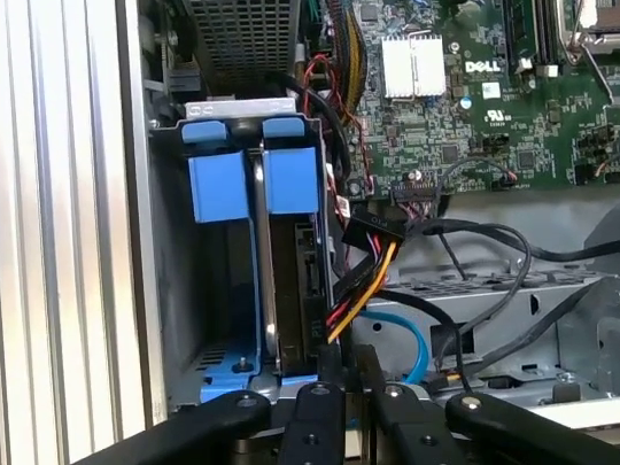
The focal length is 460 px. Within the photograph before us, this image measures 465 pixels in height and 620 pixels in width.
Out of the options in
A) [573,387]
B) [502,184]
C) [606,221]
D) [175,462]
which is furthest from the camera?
[502,184]

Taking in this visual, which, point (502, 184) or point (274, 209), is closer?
point (274, 209)

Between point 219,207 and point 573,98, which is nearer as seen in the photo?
point 219,207

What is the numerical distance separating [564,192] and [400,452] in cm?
32.6

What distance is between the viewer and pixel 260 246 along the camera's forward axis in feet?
0.643

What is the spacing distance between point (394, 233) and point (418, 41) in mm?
205

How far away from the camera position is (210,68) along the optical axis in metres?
0.262

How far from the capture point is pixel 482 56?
1.096 ft

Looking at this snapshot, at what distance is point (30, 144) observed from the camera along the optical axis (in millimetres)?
334

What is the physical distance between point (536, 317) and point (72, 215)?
32.0cm

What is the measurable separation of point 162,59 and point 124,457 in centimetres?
17.0

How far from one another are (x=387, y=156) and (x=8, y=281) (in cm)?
29.1

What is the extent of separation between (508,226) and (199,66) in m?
0.243

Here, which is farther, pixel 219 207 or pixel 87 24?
pixel 87 24

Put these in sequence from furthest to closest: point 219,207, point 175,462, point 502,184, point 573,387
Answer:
point 502,184
point 573,387
point 219,207
point 175,462

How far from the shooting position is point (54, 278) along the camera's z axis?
0.334m

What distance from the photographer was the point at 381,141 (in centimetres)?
32.7

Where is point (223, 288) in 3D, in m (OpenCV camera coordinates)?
(-0.061, 0.040, 0.322)

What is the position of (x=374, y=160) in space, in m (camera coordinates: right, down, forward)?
(0.047, -0.052, 0.327)

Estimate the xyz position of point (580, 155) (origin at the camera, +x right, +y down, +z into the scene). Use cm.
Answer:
(20.5, -5.8, 33.9)

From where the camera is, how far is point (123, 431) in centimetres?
33.7

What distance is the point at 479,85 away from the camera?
33.4 centimetres

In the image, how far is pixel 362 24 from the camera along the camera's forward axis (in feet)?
1.079
